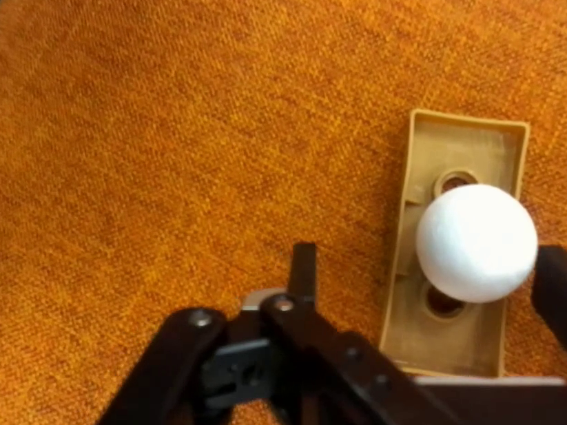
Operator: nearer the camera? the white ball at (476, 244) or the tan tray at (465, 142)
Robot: The white ball is in front.
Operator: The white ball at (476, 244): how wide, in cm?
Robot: About 3.7 cm.
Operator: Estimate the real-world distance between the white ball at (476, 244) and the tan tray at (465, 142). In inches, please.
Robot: Best guess: 2.0 in.
